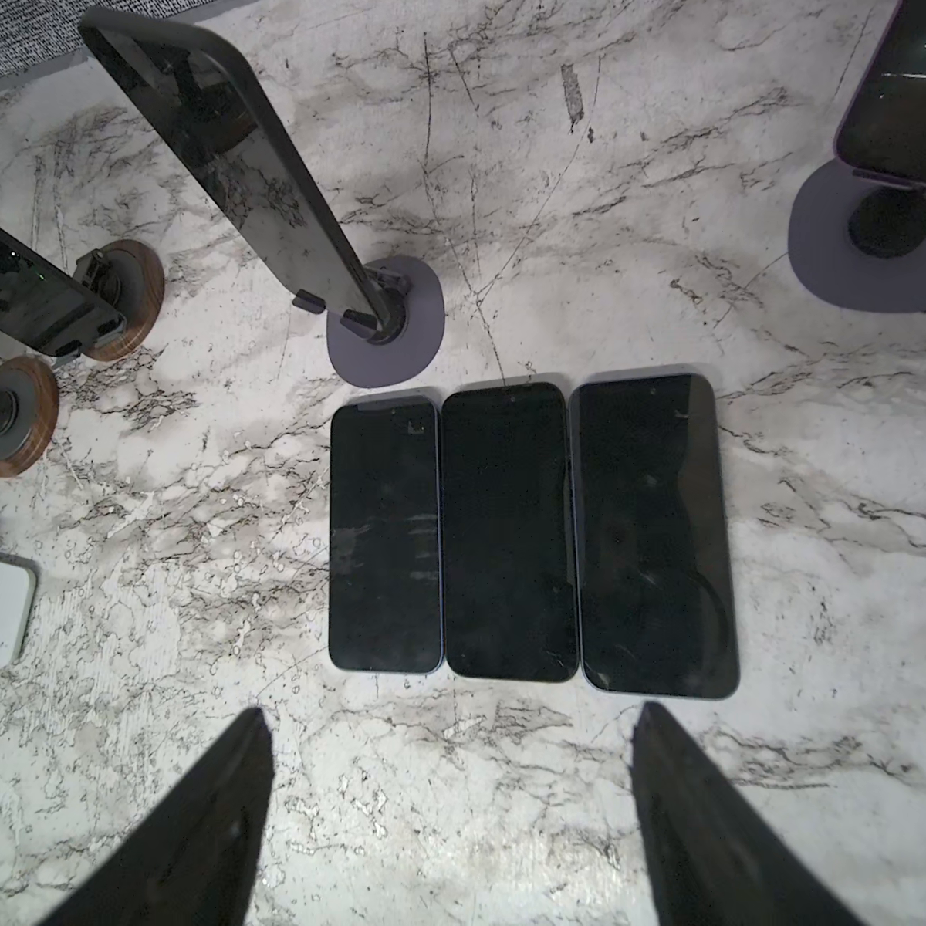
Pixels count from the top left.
Question: State the lateral offset of the black phone near column 502, row 429 with respect to the gripper tips. Tell me briefly.
Answer: Roughly 36 millimeters to the right for the black phone near column 502, row 429.

